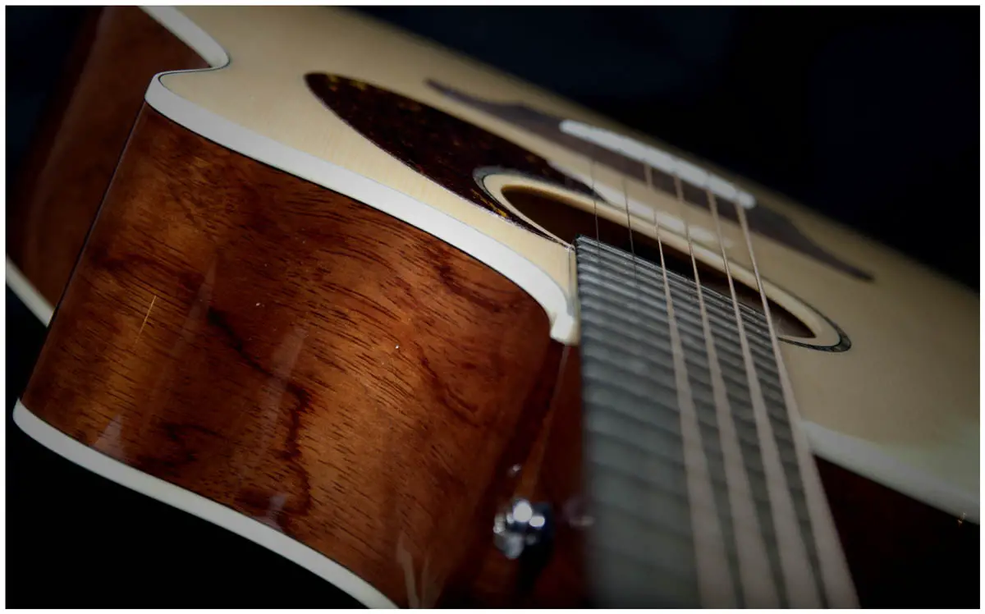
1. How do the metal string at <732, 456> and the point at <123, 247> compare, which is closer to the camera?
metal string at <732, 456>
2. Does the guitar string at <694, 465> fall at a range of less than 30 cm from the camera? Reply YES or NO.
NO
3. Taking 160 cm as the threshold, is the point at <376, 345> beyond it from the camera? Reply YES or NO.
NO
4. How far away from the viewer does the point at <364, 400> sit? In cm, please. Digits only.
74.4
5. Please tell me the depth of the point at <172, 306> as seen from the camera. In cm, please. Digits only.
76.2
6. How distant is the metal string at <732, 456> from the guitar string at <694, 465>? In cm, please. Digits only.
2.7
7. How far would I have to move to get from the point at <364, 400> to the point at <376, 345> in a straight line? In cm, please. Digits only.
3.9
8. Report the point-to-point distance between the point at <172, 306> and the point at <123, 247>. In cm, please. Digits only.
5.8
